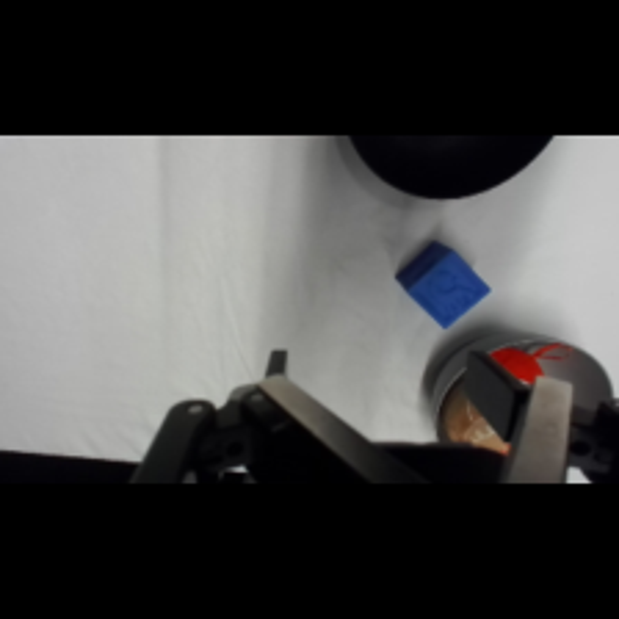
Of the black bowl @ 443,164 and the spot at 34,440, the camera is farther from the spot at 34,440.
The distance separating the black bowl @ 443,164 and the blue cube @ 443,283 is roughly 4.2 inches.
In this image, the depth of the blue cube @ 443,283 is roughly 12.0 inches.
